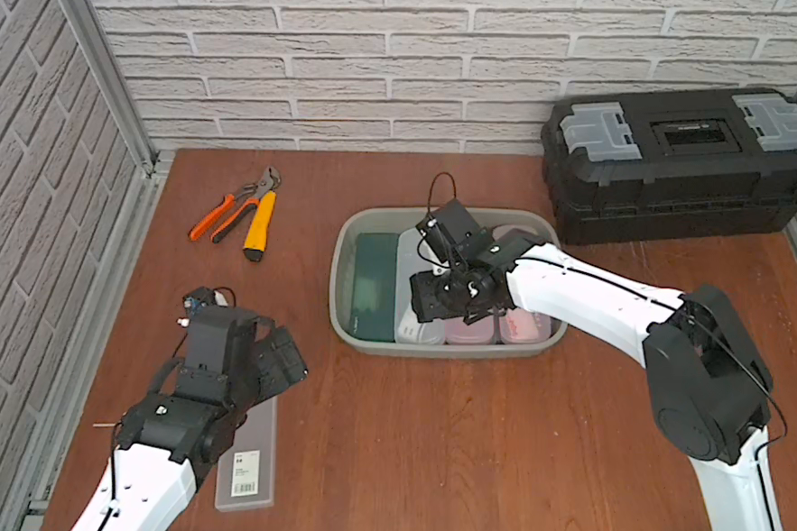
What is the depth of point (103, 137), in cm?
112.9
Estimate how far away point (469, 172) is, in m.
1.221
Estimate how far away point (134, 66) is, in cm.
111.3
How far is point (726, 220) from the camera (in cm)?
102.9
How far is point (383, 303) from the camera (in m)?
1.007
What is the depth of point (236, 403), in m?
0.646
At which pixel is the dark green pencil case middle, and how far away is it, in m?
(375, 305), 1.002 m
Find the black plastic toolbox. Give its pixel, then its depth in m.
(679, 166), 0.999 m
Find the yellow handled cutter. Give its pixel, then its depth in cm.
(254, 246), 109.0 cm
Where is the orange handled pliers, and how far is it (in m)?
(220, 219), 1.126 m
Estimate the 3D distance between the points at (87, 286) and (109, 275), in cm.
4.4
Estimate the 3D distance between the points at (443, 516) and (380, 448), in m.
0.122
